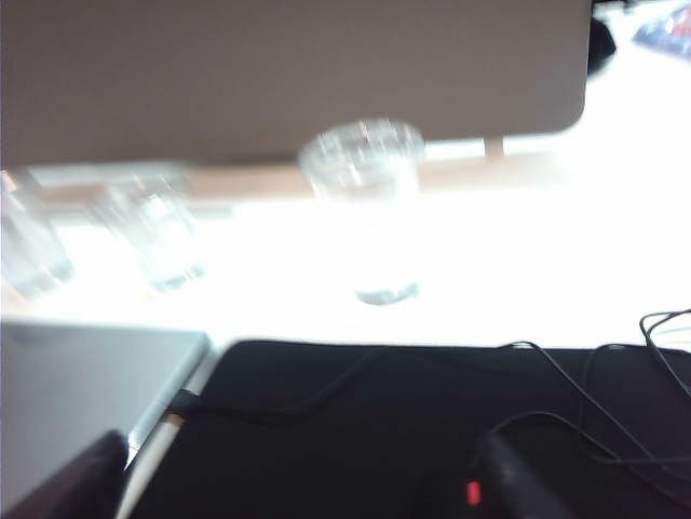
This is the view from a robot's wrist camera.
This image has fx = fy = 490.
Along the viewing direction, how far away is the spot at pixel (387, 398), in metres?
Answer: 0.36 m.
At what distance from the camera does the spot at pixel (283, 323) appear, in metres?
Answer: 0.45 m.
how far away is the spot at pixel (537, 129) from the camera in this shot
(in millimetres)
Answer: 604 mm.
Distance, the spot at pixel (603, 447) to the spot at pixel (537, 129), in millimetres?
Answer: 417 mm.
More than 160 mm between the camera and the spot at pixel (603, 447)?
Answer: Yes.
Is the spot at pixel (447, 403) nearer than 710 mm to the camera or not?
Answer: Yes.
